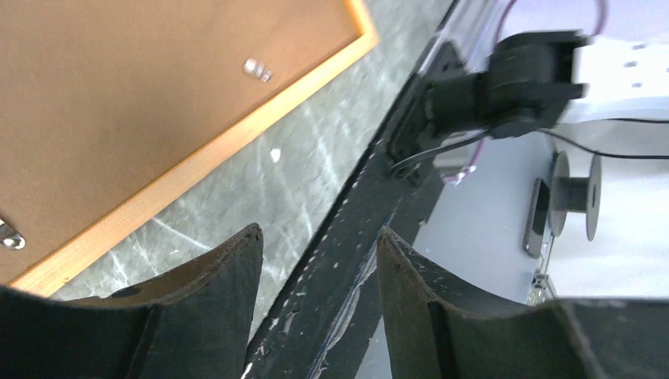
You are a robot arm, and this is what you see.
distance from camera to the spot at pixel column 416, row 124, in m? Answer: Around 0.383 m.
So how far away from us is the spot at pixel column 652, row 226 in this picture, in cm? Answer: 110.0 cm from the camera.
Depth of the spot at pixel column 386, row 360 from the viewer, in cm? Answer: I'd say 35.8 cm.
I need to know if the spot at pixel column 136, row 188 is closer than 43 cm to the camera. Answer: Yes.
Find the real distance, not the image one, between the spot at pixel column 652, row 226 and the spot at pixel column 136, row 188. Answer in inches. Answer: I get 58.0 in.
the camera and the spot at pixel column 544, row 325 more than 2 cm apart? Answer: Yes.
